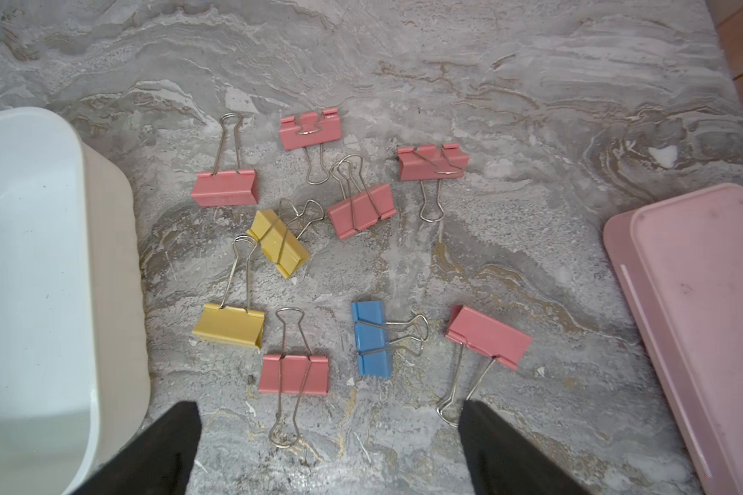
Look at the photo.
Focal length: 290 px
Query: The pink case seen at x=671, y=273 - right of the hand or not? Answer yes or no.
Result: Yes
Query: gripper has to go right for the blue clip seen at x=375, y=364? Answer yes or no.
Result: Yes
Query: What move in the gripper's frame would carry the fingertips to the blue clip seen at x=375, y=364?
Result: 3.1 cm to the right, 7.5 cm down, 9.2 cm forward
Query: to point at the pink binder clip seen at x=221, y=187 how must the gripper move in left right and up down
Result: 9.2 cm to the left, 2.7 cm up
